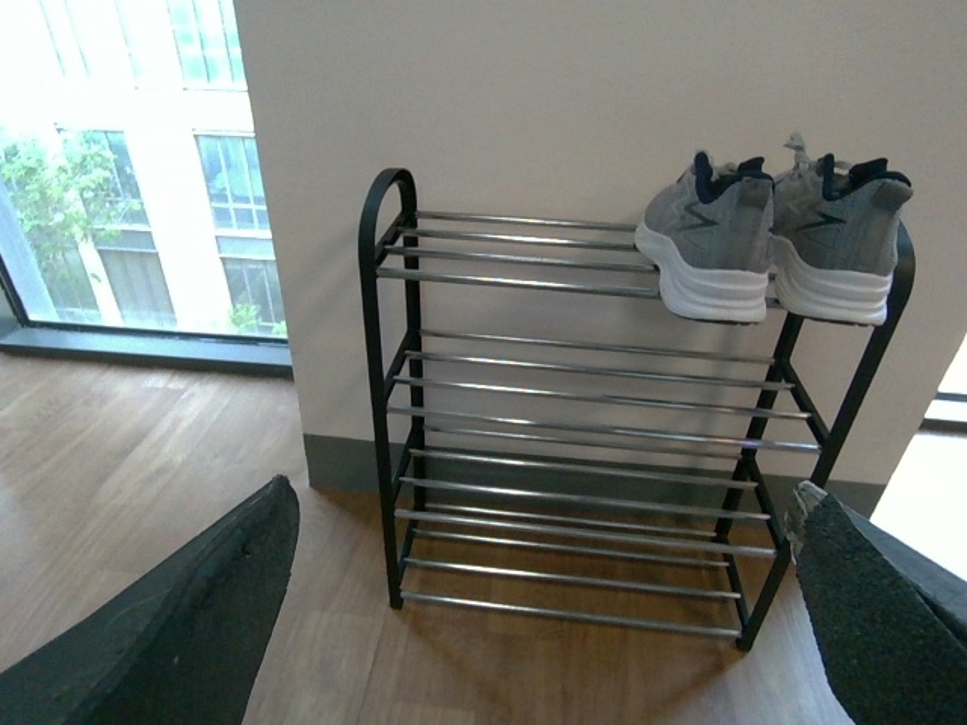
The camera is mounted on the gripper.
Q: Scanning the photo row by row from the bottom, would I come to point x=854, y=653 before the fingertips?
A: Yes.
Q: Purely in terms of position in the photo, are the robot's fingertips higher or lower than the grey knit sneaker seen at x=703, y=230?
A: In the photo, the robot's fingertips appear lower than the grey knit sneaker seen at x=703, y=230.
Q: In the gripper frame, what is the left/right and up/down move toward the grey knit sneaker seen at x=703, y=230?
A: Aligning the claw with the grey knit sneaker seen at x=703, y=230 in gripper coordinates takes 0.159 meters to the right and 0.066 meters down.
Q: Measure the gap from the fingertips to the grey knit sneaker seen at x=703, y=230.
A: The fingertips are 0.410 meters from the grey knit sneaker seen at x=703, y=230.
